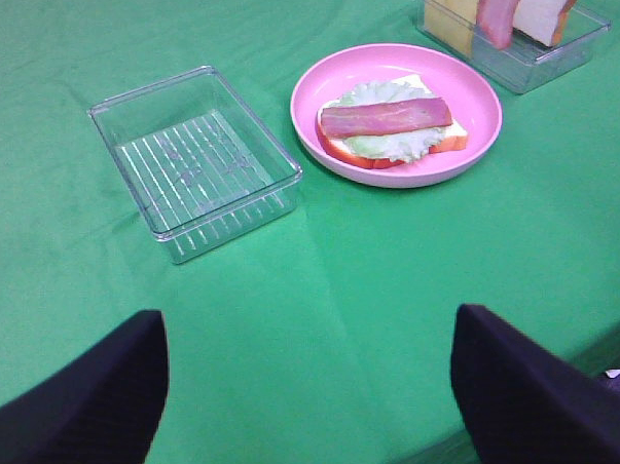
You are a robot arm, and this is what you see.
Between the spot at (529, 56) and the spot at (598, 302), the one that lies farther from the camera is the spot at (529, 56).
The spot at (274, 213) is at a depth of 455 mm.
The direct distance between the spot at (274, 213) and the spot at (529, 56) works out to 326 mm.
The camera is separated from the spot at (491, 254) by 436 mm.
